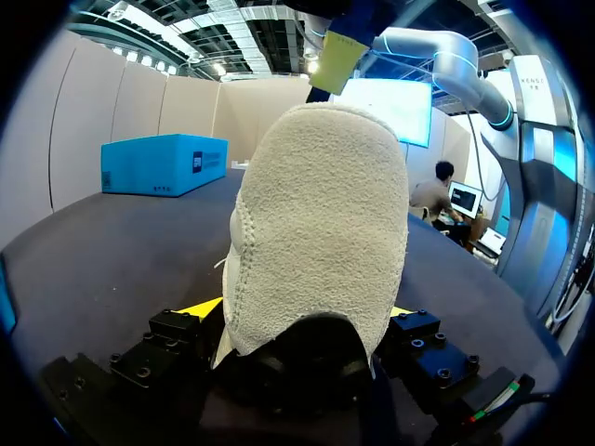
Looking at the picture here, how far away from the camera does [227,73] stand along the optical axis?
146.09 inches

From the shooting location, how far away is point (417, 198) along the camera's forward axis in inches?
67.48

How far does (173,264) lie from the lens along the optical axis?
166mm

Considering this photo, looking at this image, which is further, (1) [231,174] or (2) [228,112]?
(2) [228,112]

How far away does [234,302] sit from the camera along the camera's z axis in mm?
60

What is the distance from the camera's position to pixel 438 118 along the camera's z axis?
164.8 cm

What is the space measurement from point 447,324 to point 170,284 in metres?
0.253

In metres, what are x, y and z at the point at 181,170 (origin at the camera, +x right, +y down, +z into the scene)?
(-0.253, -0.128, 0.373)

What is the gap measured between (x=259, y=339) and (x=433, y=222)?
7.154 ft

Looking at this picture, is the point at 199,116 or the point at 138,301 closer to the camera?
the point at 138,301

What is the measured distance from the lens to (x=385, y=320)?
6.2cm

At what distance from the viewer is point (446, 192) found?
1.520 meters

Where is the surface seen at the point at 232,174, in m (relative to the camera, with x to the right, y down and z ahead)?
(-0.263, -0.226, 0.780)

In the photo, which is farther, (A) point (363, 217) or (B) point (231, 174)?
(B) point (231, 174)

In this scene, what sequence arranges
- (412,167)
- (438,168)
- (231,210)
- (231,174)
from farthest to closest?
(412,167) > (438,168) > (231,174) > (231,210)

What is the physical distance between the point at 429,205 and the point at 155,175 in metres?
2.082

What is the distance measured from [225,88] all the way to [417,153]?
2611mm

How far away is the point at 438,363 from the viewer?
1.55 inches

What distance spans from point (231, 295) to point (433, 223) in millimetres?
2179

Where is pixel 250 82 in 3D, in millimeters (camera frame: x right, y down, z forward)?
(-591, -1922, 2024)

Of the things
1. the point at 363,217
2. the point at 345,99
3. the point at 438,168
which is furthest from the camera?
the point at 345,99

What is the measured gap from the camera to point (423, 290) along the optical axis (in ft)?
0.583

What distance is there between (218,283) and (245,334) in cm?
11.1
